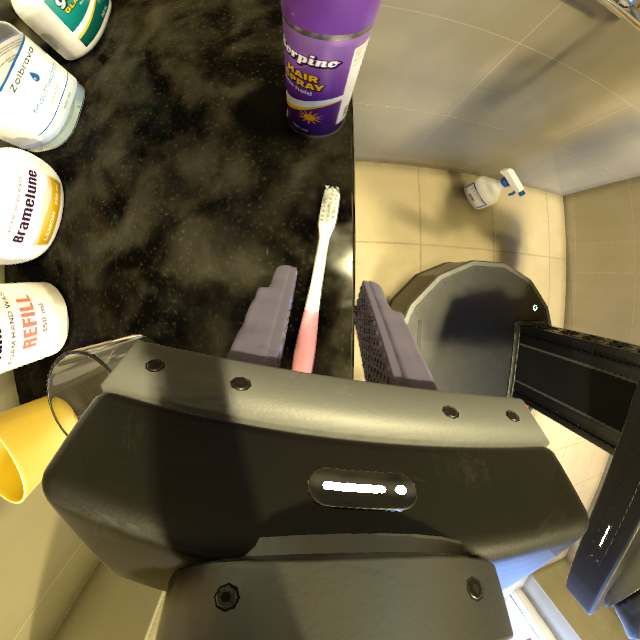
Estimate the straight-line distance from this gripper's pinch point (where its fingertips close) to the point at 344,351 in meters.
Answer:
0.078

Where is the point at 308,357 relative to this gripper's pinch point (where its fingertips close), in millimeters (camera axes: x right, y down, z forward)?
(-12, 44, 52)

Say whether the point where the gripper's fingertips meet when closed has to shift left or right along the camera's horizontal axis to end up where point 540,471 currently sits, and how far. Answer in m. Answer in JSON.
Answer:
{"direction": "right", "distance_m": 0.047}

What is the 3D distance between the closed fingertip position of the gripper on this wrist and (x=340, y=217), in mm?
82

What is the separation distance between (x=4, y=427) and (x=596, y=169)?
4.649ft

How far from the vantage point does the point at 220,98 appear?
0.712 ft

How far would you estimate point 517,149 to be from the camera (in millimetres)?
738

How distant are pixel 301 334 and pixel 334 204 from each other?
0.321ft

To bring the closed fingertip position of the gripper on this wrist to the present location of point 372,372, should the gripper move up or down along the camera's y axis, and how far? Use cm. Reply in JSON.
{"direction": "down", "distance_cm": 3.7}

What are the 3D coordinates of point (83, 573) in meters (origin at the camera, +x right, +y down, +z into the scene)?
(-0.335, 0.359, 0.264)

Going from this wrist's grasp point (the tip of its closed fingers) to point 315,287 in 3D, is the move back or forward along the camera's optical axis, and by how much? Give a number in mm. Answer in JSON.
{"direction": "forward", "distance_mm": 50}

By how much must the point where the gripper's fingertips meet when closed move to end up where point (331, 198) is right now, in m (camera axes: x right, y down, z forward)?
(0.005, -0.073, 0.039)

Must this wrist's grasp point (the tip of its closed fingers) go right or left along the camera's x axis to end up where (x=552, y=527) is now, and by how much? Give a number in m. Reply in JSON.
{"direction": "right", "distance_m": 0.042}

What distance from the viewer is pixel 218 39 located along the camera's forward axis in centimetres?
20.7

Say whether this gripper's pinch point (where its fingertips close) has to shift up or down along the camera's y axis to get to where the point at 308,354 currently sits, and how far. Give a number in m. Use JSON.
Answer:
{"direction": "down", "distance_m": 0.041}

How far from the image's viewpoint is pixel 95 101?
20.5 centimetres

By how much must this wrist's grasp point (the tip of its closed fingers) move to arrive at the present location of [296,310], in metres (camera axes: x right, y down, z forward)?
(-0.021, 0.009, 0.058)

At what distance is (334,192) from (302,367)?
0.134 metres

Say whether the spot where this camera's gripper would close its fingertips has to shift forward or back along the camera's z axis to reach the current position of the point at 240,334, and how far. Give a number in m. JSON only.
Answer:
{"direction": "back", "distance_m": 0.080}

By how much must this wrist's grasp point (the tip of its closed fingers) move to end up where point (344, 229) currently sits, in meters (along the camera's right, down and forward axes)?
(0.015, -0.053, 0.053)
